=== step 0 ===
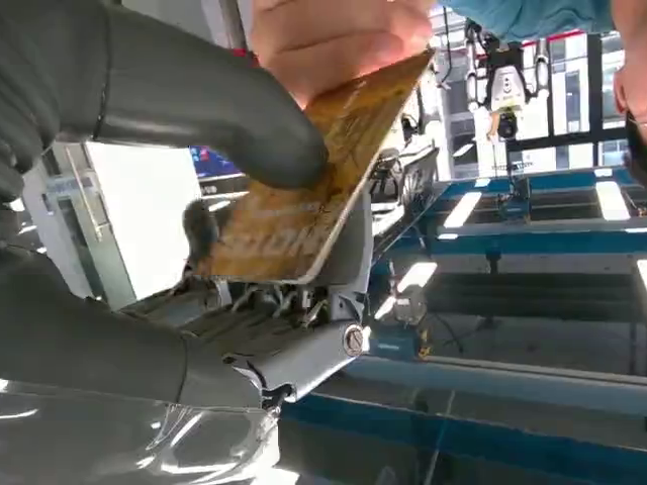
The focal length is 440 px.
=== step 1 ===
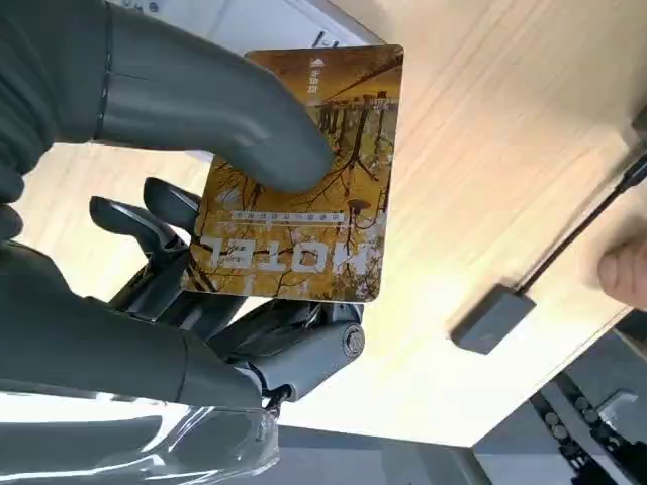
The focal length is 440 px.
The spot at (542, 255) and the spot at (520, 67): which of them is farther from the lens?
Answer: spot at (542, 255)
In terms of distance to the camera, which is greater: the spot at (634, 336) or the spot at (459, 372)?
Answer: spot at (634, 336)
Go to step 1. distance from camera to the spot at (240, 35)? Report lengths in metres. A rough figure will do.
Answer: 0.2
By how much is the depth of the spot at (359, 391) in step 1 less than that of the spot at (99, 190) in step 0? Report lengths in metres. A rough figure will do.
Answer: 2.6
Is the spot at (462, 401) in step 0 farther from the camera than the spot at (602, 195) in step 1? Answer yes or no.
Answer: yes
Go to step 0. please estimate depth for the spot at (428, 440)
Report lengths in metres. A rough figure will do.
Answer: 2.2
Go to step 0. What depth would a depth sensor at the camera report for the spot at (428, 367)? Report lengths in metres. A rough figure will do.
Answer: 2.3
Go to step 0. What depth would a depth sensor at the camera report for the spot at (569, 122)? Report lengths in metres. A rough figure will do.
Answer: 5.5
